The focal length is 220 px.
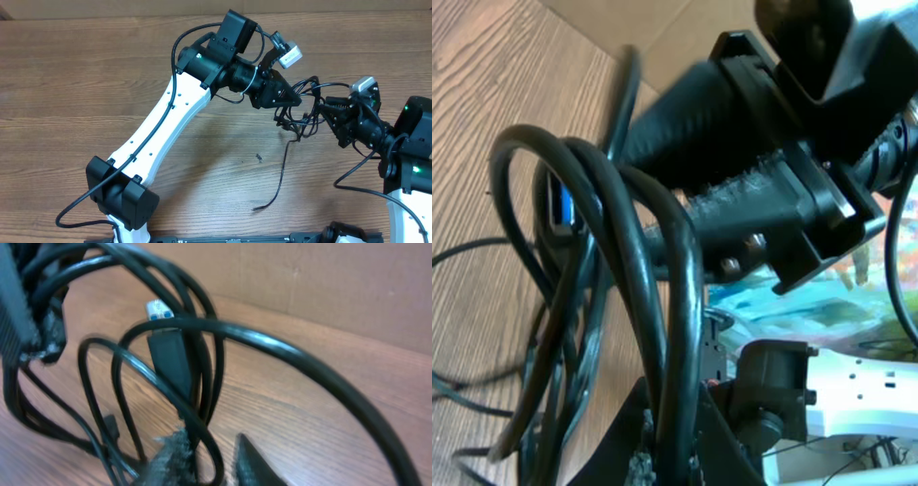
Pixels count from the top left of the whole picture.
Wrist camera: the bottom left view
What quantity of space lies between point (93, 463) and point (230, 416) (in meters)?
0.251

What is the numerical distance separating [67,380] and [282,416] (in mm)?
491

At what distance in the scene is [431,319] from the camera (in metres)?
0.412

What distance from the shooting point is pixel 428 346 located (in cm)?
44.2

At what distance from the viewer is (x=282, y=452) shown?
0.351 m

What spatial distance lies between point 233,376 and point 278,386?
9.3cm

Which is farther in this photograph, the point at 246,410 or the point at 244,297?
the point at 244,297

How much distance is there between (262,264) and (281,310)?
129mm

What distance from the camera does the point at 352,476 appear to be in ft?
1.040

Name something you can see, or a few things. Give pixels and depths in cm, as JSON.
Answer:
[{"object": "plain tan cardboard wall", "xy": [324, 284], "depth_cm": 48.7}]

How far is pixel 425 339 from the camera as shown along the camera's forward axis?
43.7 centimetres

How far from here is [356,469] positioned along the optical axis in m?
0.323

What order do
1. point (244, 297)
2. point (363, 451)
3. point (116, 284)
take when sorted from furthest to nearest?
point (116, 284), point (244, 297), point (363, 451)

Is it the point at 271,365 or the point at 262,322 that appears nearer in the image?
the point at 271,365

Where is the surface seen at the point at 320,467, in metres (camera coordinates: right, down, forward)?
(0.162, 0.158, 0.331)

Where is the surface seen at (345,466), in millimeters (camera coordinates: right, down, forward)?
(198, 155, 327)

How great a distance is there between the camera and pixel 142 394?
0.463 metres

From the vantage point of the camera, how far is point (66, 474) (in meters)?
0.368
